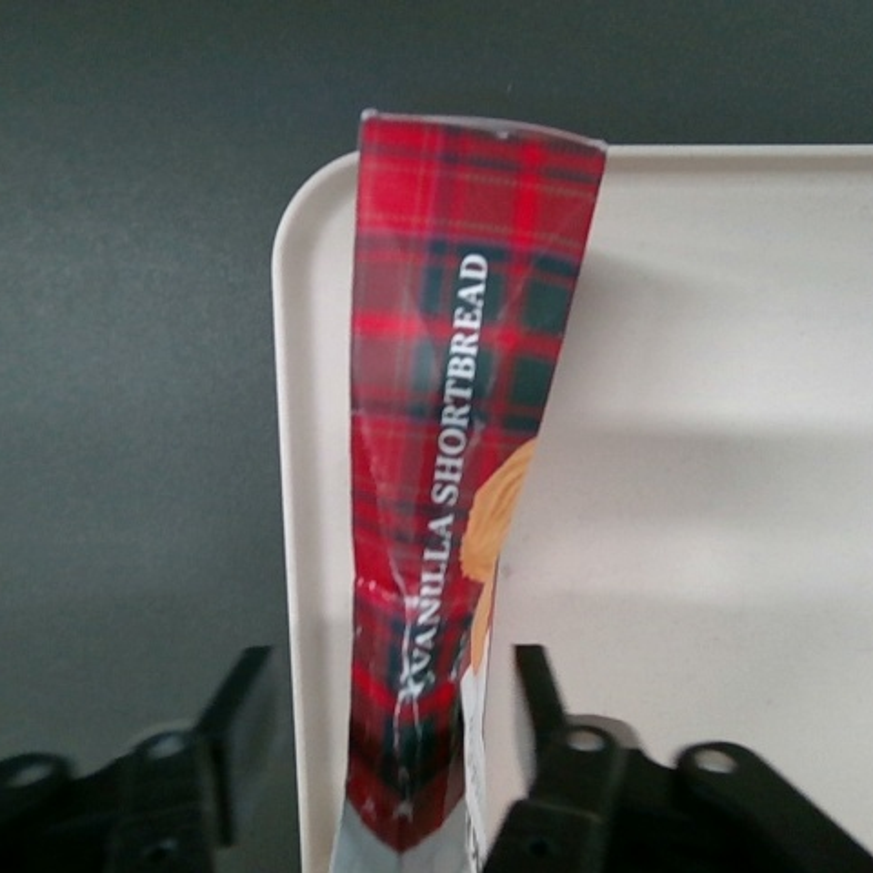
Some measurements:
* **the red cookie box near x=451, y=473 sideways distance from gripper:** Right 1.4 cm
